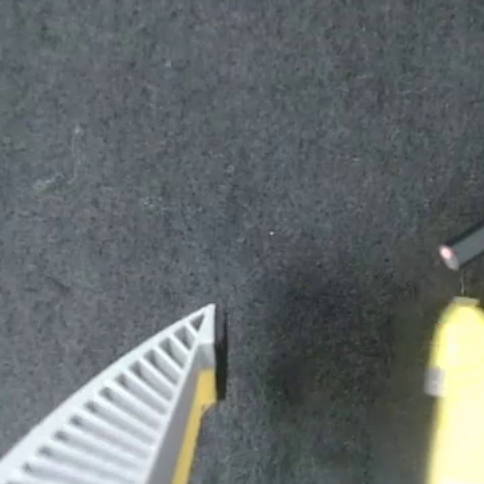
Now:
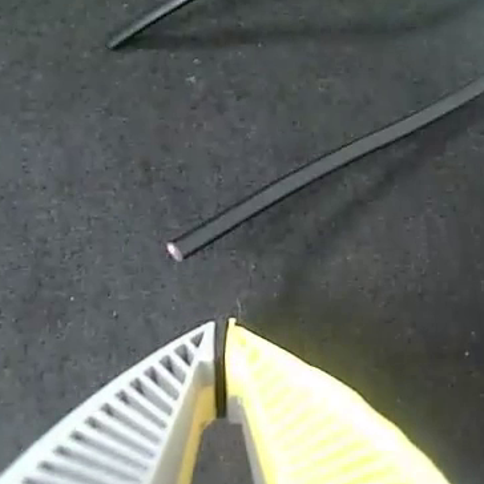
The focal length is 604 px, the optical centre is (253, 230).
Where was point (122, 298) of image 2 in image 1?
[328, 244]
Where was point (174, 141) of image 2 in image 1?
[419, 59]
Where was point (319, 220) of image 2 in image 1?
out of view
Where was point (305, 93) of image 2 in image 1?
out of view
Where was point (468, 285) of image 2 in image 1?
out of view
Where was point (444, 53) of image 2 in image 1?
out of view
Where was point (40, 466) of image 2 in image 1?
on the gripper
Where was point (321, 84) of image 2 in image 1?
out of view
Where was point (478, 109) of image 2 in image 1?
out of view
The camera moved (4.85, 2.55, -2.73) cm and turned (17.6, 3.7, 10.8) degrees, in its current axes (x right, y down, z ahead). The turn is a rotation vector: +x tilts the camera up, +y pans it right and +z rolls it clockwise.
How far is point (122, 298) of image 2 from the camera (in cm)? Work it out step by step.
Same point in image 1: (328, 244)
Lens distortion: small
Without the rotation = (328, 244) rotated by (-17.6, -3.7, -10.8) degrees = (311, 424)
Shift in x = 311 - 122 = 189 px
Pixels from centre = 311 - 253 = 58 px
Depth = (focal length * move right - pixels from centre * move ahead) / shift = (604 * 4.85 - 58 * (-2.73)) / 189 = (2929.4 - (-158.34)) / 189 = 3087.74 / 189 = 16.3 cm
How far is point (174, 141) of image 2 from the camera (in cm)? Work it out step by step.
Same point in image 1: (419, 59)
Lens distortion: small
Without the rotation = (419, 59) rotated by (-17.6, -3.7, -10.8) degrees = (356, 226)
Shift in x = 356 - 174 = 182 px
Pixels from centre = 356 - 253 = 103 px
Depth = (focal length * move right - pixels from centre * move ahead) / shift = (604 * 4.85 - 103 * (-2.73)) / 182 = (2929.4 - (-281.19)) / 182 = 3210.59 / 182 = 17.6 cm
